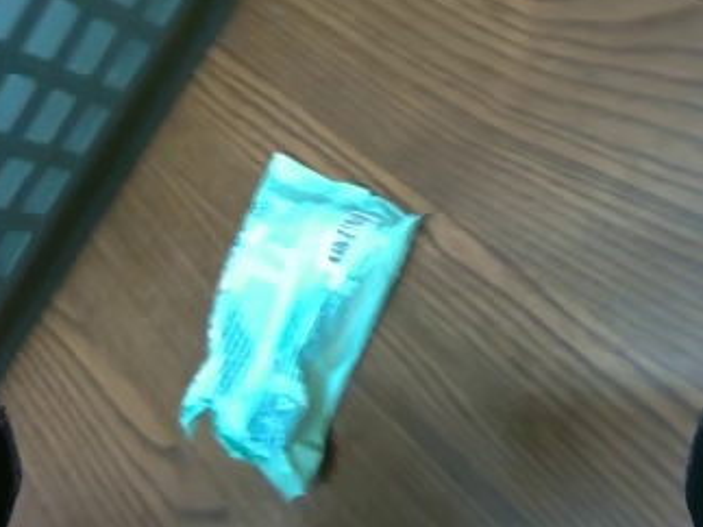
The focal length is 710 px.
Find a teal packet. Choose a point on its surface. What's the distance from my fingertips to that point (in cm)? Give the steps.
Where the fingertips would meet: at (347, 443), depth ≈ 9.5 cm
Teal packet: at (318, 253), depth ≈ 28.8 cm
Forward = object depth − fingertip depth = 28.8 − 9.5 = 19.3 cm
Right of the fingertips ≈ -1.2 cm
Down from the fingertips ≈ -0.6 cm
Total distance = √(forward² + right² + down²) = √(19.3² + (-1.2)² + (-0.6)²) = 19.3 cm
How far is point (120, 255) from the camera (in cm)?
37.8
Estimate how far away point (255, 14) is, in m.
0.372
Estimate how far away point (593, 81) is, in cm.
27.9
